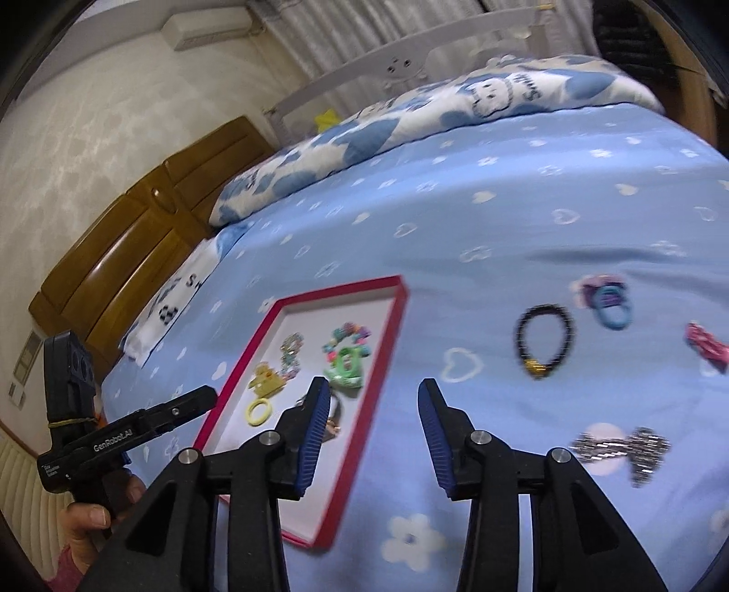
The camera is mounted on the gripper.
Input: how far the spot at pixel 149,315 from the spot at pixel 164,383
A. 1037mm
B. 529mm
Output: B.
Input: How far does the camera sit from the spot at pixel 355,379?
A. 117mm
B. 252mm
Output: B.
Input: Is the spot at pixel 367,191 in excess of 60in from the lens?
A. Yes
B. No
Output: B.
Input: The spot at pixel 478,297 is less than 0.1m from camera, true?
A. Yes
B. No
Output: B.
